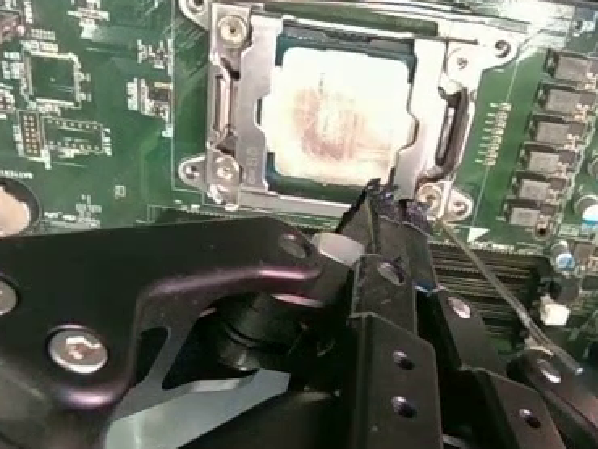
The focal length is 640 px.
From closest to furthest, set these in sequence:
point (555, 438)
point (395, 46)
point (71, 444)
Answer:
1. point (71, 444)
2. point (555, 438)
3. point (395, 46)

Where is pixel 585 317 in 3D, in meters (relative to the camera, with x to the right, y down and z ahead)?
(0.113, 0.036, 0.243)

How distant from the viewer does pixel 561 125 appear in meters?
0.201

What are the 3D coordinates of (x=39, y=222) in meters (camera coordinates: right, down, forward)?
(-0.094, -0.001, 0.240)

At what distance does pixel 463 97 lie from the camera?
0.202 m

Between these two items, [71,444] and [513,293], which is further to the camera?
[513,293]

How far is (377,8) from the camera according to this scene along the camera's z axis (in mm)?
192

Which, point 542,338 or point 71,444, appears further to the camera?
point 542,338

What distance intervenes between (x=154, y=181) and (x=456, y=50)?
0.110m

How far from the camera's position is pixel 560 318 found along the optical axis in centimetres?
22.2

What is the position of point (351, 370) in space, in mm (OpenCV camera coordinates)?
(7, 20, 87)

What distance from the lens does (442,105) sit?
20.0 centimetres

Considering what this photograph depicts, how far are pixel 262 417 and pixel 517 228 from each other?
171 mm

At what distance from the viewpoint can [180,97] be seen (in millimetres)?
213

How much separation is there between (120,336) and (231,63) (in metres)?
0.143

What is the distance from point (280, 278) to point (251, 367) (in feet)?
0.054

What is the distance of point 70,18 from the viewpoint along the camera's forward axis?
0.203m

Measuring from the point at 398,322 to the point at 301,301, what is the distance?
0.017m

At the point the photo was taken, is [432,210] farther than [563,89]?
Yes

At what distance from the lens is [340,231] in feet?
0.512

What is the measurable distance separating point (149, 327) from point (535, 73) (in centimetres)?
15.9

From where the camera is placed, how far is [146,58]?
208 mm

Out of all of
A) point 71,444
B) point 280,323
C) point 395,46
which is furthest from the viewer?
point 395,46
